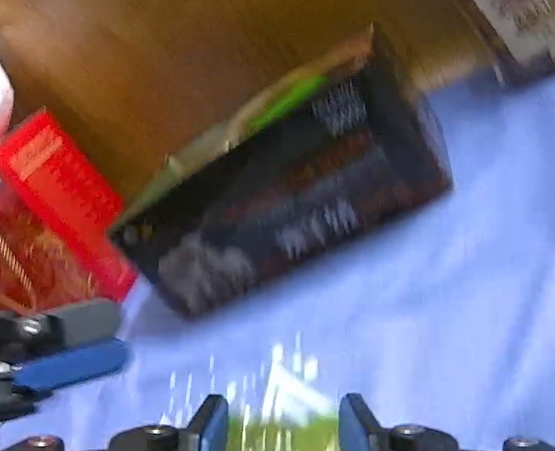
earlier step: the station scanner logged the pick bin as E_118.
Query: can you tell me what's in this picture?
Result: a blurry, tilted view from a gripper camera of a few boxes on a cloth-covered table, with a dark one in the middle and a red one to the left.
Query: How far is the spot at (300, 248) from me, looking through this camera?
Result: 28.9 cm
Query: What's the z-distance of the red carton located at (47, 211) from the camera?
Result: 45.3 cm
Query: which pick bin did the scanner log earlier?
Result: E_118
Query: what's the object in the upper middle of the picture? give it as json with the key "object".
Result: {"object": "dark box"}
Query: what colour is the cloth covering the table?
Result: light blue, slightly purple
Query: Depth estimate for the spot at (51, 408), please.
Result: 37.0 cm
